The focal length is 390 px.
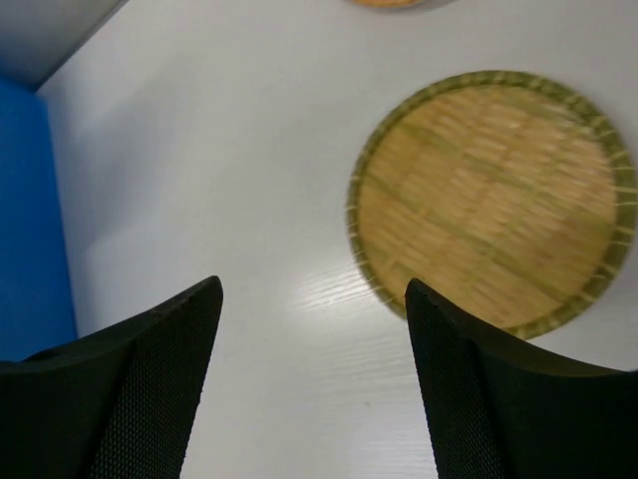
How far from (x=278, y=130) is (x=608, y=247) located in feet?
0.880

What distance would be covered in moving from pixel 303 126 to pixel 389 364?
0.698 feet

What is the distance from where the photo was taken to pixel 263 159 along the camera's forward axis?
1.204 ft

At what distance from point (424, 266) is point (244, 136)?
21.5 cm

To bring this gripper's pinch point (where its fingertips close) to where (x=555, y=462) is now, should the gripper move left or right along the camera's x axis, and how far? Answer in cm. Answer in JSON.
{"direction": "right", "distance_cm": 3.9}

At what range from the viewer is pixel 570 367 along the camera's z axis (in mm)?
68

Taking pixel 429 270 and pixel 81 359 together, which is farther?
pixel 429 270

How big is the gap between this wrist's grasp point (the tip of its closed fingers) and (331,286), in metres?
0.181

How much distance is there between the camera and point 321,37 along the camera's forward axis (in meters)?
0.338

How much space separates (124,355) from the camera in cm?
7.9

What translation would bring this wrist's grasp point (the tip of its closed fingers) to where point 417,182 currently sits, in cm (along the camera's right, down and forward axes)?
(7.0, -5.8, 13.4)

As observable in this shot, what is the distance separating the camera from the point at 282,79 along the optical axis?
0.358 metres

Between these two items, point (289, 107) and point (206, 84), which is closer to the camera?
point (289, 107)

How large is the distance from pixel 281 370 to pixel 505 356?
0.304 meters

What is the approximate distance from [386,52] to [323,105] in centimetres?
6.6

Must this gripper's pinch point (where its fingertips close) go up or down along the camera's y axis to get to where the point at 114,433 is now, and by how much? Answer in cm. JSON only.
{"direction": "down", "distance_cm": 2.0}

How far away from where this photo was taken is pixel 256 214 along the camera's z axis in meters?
0.369

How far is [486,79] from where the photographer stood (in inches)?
9.88

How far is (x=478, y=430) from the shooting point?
0.254ft

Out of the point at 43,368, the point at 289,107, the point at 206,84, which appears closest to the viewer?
the point at 43,368

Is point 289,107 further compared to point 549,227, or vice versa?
point 289,107

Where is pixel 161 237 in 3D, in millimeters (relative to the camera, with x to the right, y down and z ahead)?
(-185, 0, 436)

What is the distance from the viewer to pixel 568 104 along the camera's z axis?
0.230 metres

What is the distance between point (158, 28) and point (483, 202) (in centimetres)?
41.4

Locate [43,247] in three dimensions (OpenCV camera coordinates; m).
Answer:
(-0.367, 0.015, 0.499)

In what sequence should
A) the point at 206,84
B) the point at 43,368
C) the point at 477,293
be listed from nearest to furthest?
the point at 43,368 → the point at 477,293 → the point at 206,84

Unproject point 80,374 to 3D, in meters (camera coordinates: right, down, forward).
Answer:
(-0.042, 0.023, 0.066)
